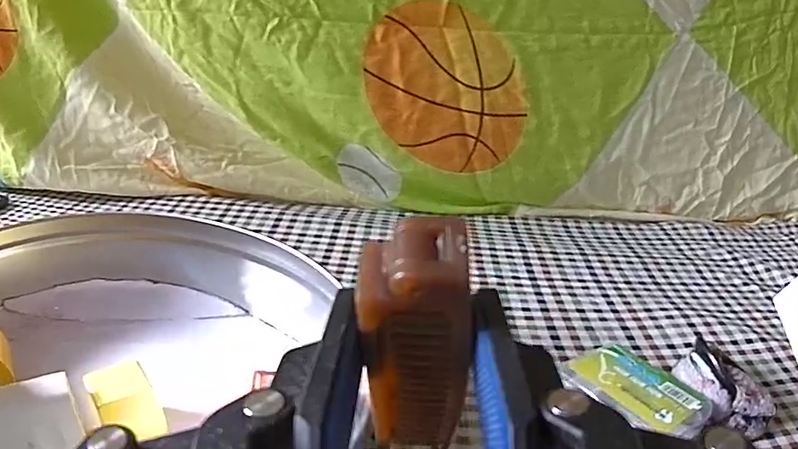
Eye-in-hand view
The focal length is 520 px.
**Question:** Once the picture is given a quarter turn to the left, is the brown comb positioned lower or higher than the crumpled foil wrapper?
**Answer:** lower

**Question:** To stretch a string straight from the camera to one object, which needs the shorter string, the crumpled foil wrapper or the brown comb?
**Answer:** the brown comb

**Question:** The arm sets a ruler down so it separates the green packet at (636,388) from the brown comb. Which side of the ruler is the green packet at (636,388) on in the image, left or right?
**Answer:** right

